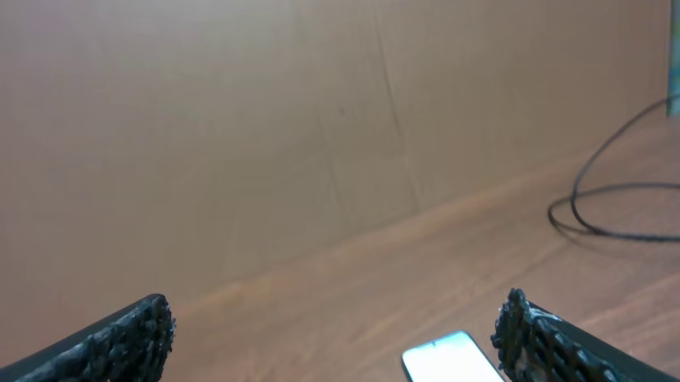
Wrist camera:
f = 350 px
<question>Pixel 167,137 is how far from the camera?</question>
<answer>around 561 mm</answer>
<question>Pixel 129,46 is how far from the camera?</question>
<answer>around 523 mm</answer>
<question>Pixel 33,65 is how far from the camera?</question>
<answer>around 498 mm</answer>
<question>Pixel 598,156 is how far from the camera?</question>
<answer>around 706 mm</answer>
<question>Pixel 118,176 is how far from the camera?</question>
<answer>around 554 mm</answer>
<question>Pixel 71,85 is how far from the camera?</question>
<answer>around 514 mm</answer>
